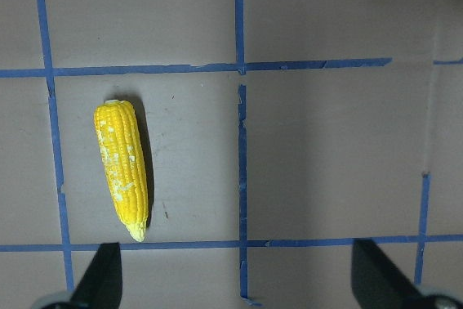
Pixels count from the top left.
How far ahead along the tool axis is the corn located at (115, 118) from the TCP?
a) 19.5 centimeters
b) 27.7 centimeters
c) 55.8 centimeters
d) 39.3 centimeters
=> b
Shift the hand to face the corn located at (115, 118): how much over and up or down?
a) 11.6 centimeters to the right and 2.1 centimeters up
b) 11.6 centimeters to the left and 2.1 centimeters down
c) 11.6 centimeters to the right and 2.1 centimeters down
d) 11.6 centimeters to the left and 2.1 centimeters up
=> d
